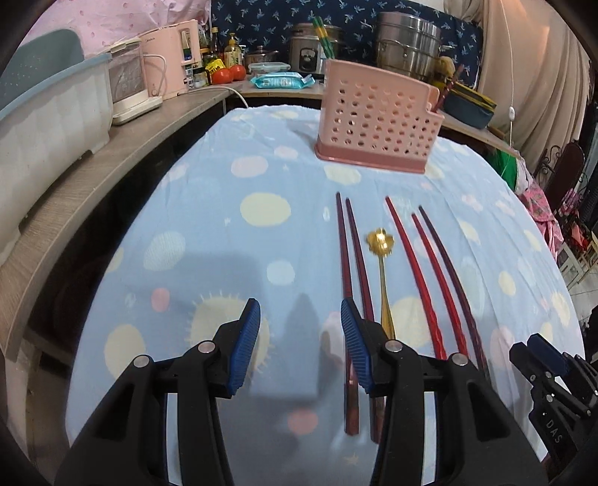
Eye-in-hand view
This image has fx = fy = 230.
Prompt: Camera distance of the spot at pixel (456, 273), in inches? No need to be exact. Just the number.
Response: 8

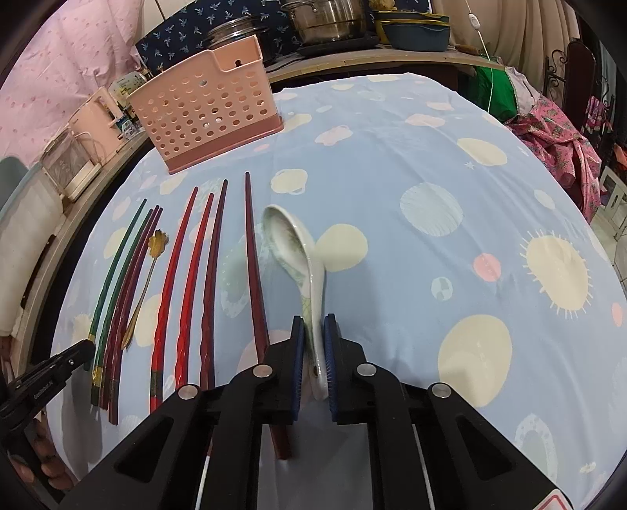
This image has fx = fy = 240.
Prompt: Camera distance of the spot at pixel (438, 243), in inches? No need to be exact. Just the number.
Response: 5

